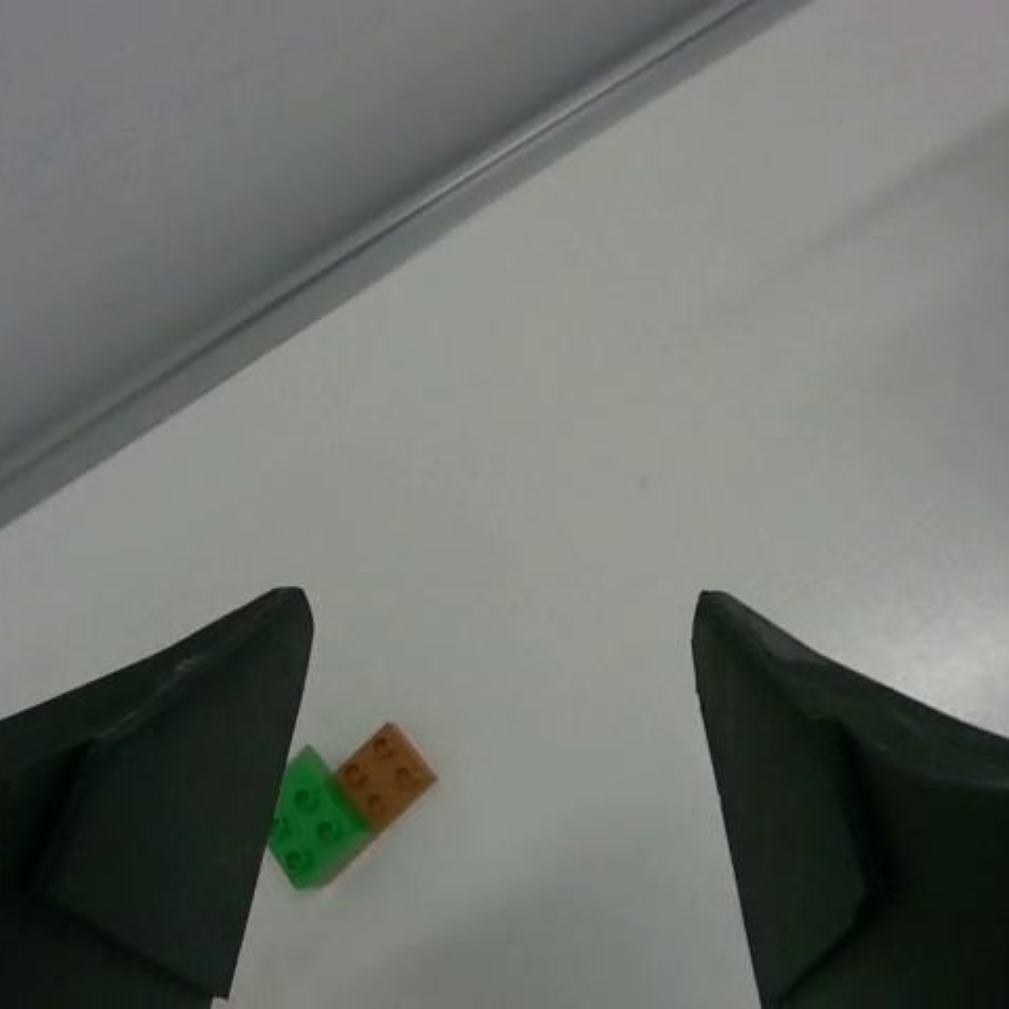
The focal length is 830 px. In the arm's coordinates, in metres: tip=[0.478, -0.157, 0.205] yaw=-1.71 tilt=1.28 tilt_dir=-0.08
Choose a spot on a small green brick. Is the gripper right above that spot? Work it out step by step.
Small green brick: at (320, 831)
Spot straight below the gripper: (624, 741)
Gap right in the picture: about -0.117 m
Gap up in the picture: about -0.035 m
Picture right, in the arm's axes = (cos(yaw), sin(yaw)) = (cos(-1.71), sin(-1.71)) = (-0.139, -0.990)
Picture up, in the arm's axes = (-sin(yaw), cos(yaw)) = (0.990, -0.139)
Move = gap right * picture right + gap up * picture up = -0.117 * (-0.139, -0.990) + (-0.035) * (0.990, -0.139) = (-0.018, 0.121) m
Goal = tip + move = (0.478, -0.157) + (-0.018, 0.121) = (0.460, -0.036) m
Length of the move = sqrt((-0.018)^2 + 0.121^2) = 0.122 m
Lined up (within 0.02 m)? 0.122 >= 0.02, so no
